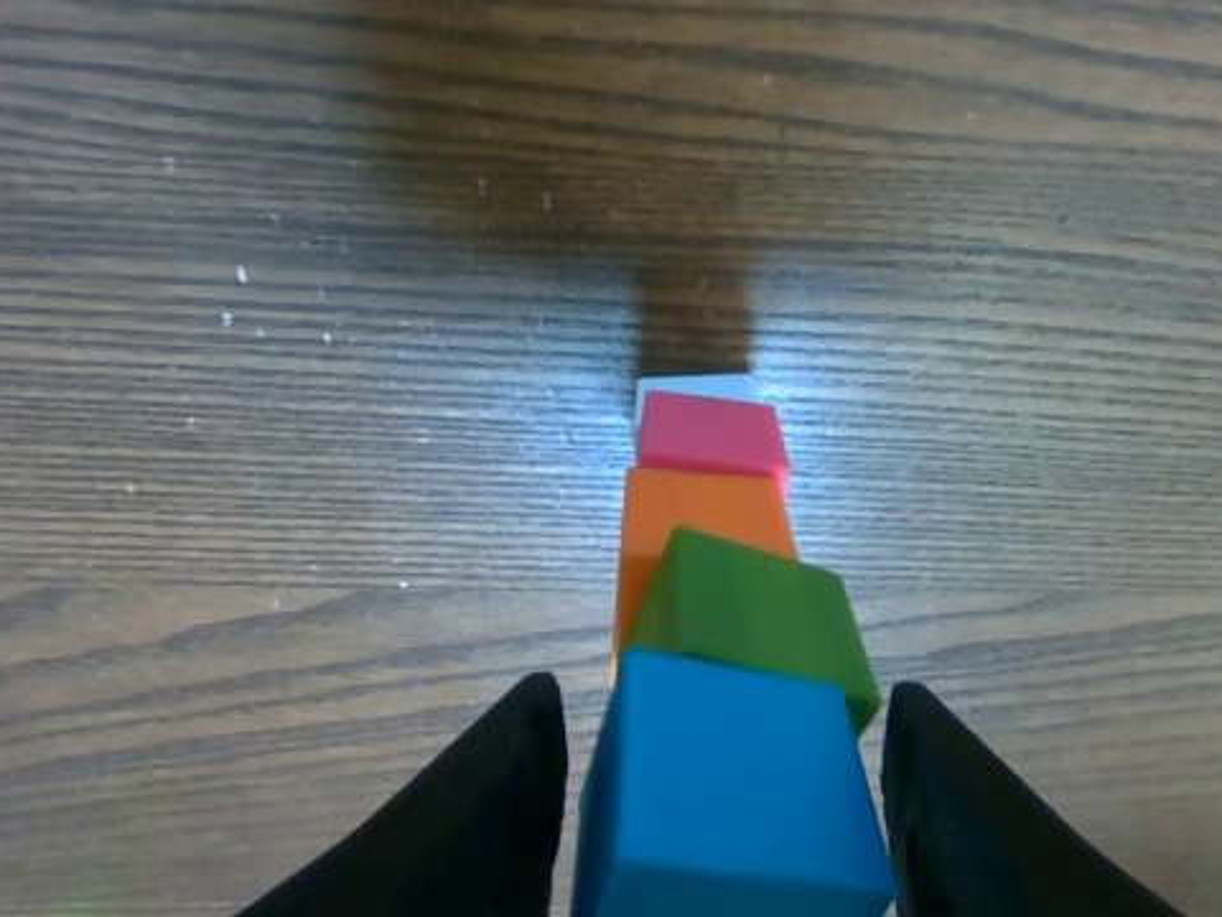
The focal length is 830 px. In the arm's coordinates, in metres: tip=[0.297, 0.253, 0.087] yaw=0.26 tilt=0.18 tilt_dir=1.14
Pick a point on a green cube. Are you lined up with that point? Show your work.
Green cube: at (749, 610)
Going straight down, the gripper lands at: (704, 401)
Offset right in the image: about 0.004 m
Offset up in the image: about 0.009 m (measured in the arm's xy plane; from this camera angle, the point appears below the landing spot)
Image right, in the arm's axes = (cos(yaw), sin(yaw)) = (cos(0.26), sin(0.26)) = (0.966, 0.257)
Image up, in the arm's axes = (-sin(yaw), cos(yaw)) = (-0.257, 0.966)
Move = offset right * image right + offset up * image up = 0.004 * (0.966, 0.257) + 0.009 * (-0.257, 0.966) = (0.002, 0.010) m
Target = tip + move = (0.297, 0.253) + (0.002, 0.010) = (0.299, 0.263) m
Length of the move = sqrt(0.002^2 + 0.010^2) = 0.010 m
Lined up (within 0.02 m)? 0.010 < 0.02, so yes
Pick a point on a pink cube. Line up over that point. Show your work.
Pink cube: at (709, 434)
Going straight down, the gripper lands at: (704, 401)
Offset right in the image: about 0.000 m
Offset up in the image: about 0.008 m (measured in the arm's xy plane; from this camera angle, the point appears below the landing spot)
Image right, in the arm's axes = (cos(yaw), sin(yaw)) = (cos(0.26), sin(0.26)) = (0.966, 0.257)
Image up, in the arm's axes = (-sin(yaw), cos(yaw)) = (-0.257, 0.966)
Move = offset right * image right + offset up * image up = 0.000 * (0.966, 0.257) + 0.008 * (-0.257, 0.966) = (-0.002, 0.008) m
Target = tip + move = (0.297, 0.253) + (-0.002, 0.008) = (0.295, 0.261) m
Length of the move = sqrt((-0.002)^2 + 0.008^2) = 0.008 m
Lined up to begin with (within 0.02 m)? 0.008 < 0.02, so yes
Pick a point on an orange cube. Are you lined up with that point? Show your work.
Orange cube: at (726, 505)
Going straight down, the gripper lands at: (704, 401)
Offset right in the image: about 0.003 m
Offset up in the image: about 0.006 m (measured in the arm's xy plane; from this camera angle, the point appears below the landing spot)
Image right, in the arm's axes = (cos(yaw), sin(yaw)) = (cos(0.26), sin(0.26)) = (0.966, 0.257)
Image up, in the arm's axes = (-sin(yaw), cos(yaw)) = (-0.257, 0.966)
Move = offset right * image right + offset up * image up = 0.003 * (0.966, 0.257) + 0.006 * (-0.257, 0.966) = (0.001, 0.007) m
Target = tip + move = (0.297, 0.253) + (0.001, 0.007) = (0.298, 0.260) m
Length of the move = sqrt(0.001^2 + 0.007^2) = 0.007 m
Lined up (within 0.02 m)? 0.007 < 0.02, so yes
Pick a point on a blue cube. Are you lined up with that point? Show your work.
Blue cube: at (731, 829)
Going straight down, the gripper lands at: (704, 401)
Offset right in the image: about -0.001 m
Offset up in the image: about 0.009 m (measured in the arm's xy plane; from this camera angle, the point appears below the landing spot)
Image right, in the arm's axes = (cos(yaw), sin(yaw)) = (cos(0.26), sin(0.26)) = (0.966, 0.257)
Image up, in the arm's axes = (-sin(yaw), cos(yaw)) = (-0.257, 0.966)
Move = offset right * image right + offset up * image up = -0.001 * (0.966, 0.257) + 0.009 * (-0.257, 0.966) = (-0.003, 0.008) m
Target = tip + move = (0.297, 0.253) + (-0.003, 0.008) = (0.294, 0.261) m
Length of the move = sqrt((-0.003)^2 + 0.008^2) = 0.009 m
Lined up (within 0.02 m)? 0.009 < 0.02, so yes
